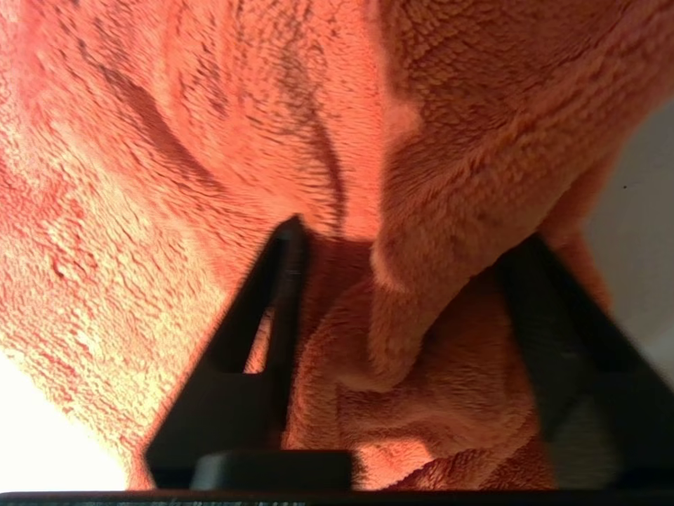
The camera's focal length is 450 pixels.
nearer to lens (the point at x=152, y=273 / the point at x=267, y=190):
point at x=267, y=190
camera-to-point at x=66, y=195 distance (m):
0.150
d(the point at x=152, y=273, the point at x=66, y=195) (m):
0.036
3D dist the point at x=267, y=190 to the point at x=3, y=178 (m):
0.087
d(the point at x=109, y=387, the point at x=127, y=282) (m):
0.037
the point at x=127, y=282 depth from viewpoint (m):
0.154
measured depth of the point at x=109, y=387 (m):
0.158
